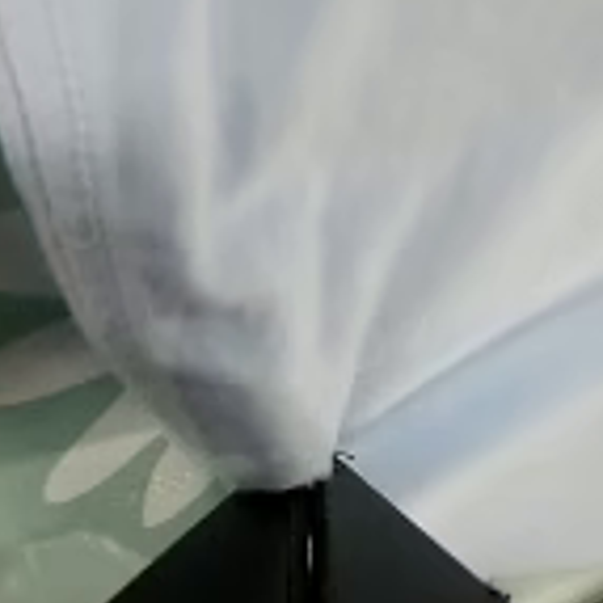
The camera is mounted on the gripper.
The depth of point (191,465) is 0.171 m.
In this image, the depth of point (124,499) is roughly 0.169 m.
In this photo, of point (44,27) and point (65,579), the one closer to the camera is point (44,27).
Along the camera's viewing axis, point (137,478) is 0.167 m out.
